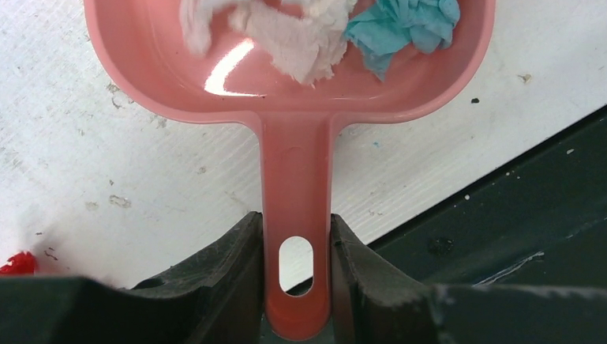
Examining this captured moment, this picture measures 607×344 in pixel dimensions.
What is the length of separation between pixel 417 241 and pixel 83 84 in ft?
0.647

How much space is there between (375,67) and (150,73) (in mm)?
88

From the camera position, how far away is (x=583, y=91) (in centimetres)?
16.7

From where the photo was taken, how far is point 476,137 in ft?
0.580

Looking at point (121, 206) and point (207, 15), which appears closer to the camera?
point (207, 15)

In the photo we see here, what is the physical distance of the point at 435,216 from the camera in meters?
0.197

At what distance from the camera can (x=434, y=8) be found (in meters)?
0.124

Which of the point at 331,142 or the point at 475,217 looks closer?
the point at 331,142

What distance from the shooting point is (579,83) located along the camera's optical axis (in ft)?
0.543

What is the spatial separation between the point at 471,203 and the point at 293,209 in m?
0.122

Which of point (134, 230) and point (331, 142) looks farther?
point (134, 230)

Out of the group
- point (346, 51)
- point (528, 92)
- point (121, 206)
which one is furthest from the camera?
point (121, 206)

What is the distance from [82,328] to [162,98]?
10.3 centimetres

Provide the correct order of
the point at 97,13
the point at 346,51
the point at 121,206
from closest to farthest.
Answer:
the point at 97,13 < the point at 346,51 < the point at 121,206

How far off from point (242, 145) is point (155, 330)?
0.447ft

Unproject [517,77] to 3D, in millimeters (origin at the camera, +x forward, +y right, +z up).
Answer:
(164, 104, 46)

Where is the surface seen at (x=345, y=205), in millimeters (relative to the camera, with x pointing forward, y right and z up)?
(193, 24, -19)

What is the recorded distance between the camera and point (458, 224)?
0.199m

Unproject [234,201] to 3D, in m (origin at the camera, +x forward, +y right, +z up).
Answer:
(0.191, -0.039, -0.016)

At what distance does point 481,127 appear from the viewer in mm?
175

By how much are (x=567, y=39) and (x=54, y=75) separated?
0.241 metres

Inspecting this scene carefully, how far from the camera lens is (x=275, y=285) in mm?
123

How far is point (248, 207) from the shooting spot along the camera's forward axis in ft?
0.633
